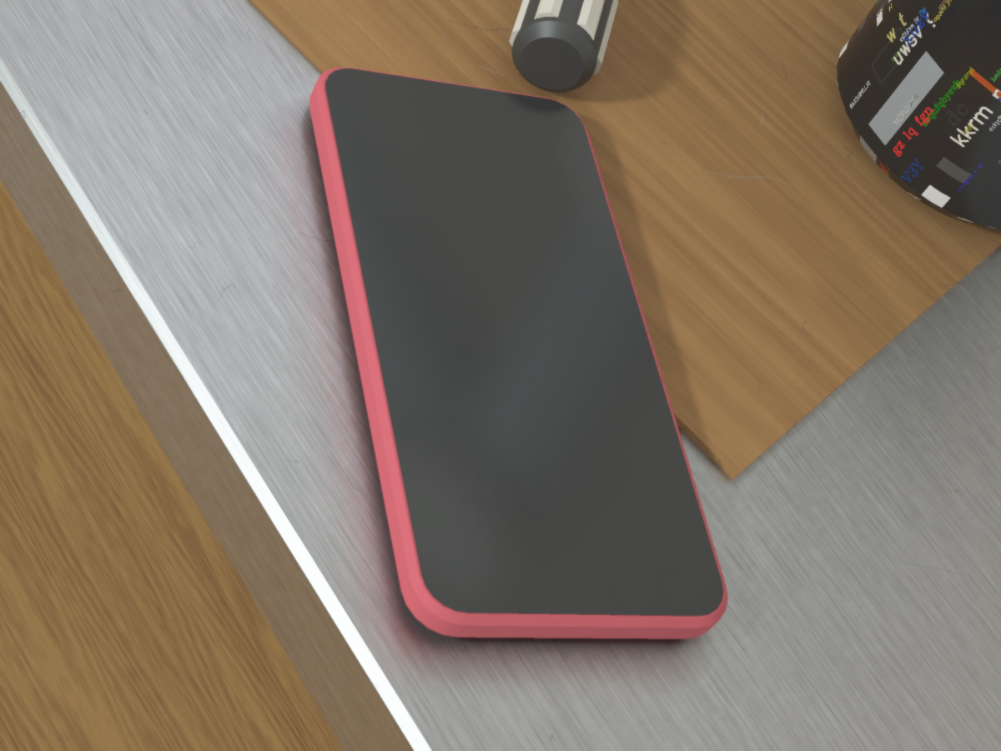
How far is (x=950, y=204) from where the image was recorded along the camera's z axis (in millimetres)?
511

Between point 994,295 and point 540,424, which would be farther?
point 994,295

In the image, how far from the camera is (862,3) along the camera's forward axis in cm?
57.3

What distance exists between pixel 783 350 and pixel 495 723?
14.6 centimetres

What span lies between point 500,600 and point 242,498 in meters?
0.060

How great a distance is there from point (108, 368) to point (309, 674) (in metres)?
1.182

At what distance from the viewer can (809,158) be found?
51.2 cm

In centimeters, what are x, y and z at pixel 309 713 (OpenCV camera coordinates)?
(-15.0, 26.7, 139.6)

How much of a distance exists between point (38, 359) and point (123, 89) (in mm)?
1114

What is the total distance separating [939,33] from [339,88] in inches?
6.71

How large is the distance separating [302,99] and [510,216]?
0.201ft

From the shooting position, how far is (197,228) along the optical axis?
405 mm

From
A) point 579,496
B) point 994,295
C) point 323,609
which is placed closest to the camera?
point 323,609

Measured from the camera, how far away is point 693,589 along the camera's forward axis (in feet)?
1.268

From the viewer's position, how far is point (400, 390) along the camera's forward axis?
38.7 cm

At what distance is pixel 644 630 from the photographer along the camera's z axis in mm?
378

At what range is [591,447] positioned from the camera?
0.399m

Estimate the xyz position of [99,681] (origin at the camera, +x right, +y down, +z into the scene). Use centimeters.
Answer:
(-30.4, 23.2, 134.2)

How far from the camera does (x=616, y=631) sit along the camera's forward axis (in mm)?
376

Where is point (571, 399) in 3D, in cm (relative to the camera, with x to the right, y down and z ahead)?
(1.6, 0.5, 40.6)

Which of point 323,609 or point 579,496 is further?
point 579,496

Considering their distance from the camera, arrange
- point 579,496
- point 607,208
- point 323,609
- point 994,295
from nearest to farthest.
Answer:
point 323,609 → point 579,496 → point 607,208 → point 994,295

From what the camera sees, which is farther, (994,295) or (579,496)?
(994,295)
